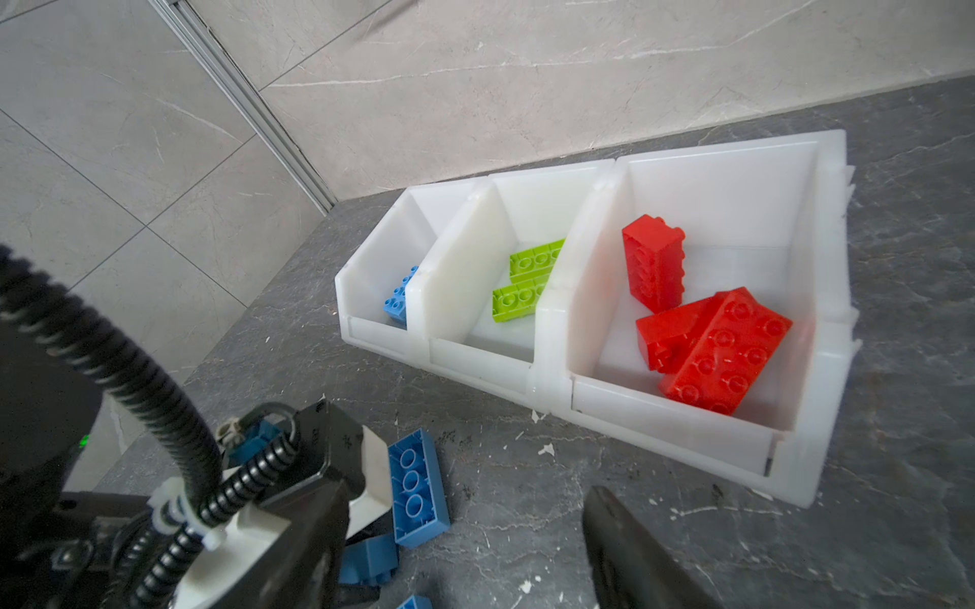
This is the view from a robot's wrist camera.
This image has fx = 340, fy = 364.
(1) How far are the gripper fingertips from the studded blue brick at (421, 518)?
A) 10.0 centimeters
B) 15.7 centimeters
Solution: B
(2) The lime green brick at (533, 263) is on the left or the right of the end effector?
A) left
B) right
Solution: B
(3) Tell me the distance from the viewpoint to the lime green brick at (533, 263).
A) 18.1 centimeters
B) 33.2 centimeters
Solution: B
